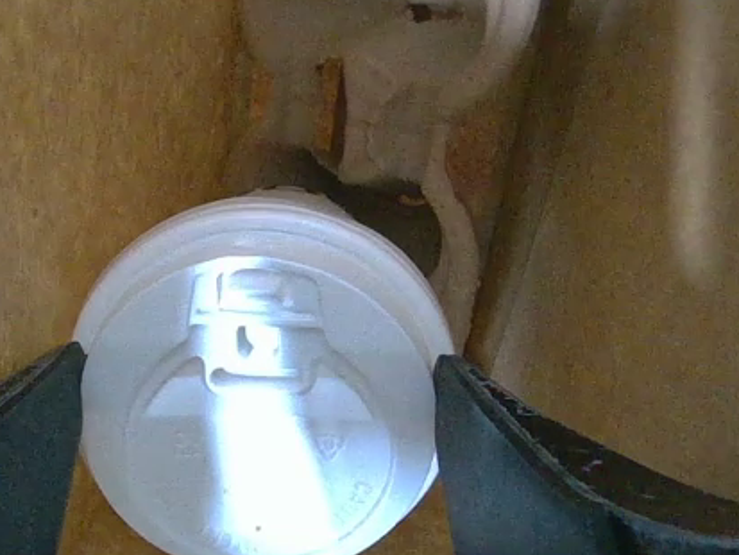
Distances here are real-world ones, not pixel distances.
Straight-line distance, pixel x=90, y=357 to pixel x=342, y=534: 6.7 centimetres.
Relative to the camera, pixel x=342, y=534 sits at a depth of 15.4 centimetres.
Along the optical axis, pixel x=199, y=362 lies beyond pixel x=501, y=486 by 3.7 centimetres.
Pixel x=90, y=357 appears at a camera distance of 14.0 centimetres.
The segment joining pixel x=501, y=486 and pixel x=296, y=162 has a length of 15.8 centimetres.
In camera coordinates, pixel x=296, y=162 has a depth of 23.9 centimetres.
From pixel x=262, y=278 to pixel x=199, y=362 it is 2.2 centimetres.
In camera coordinates, pixel x=262, y=278 has a depth of 13.8 centimetres.
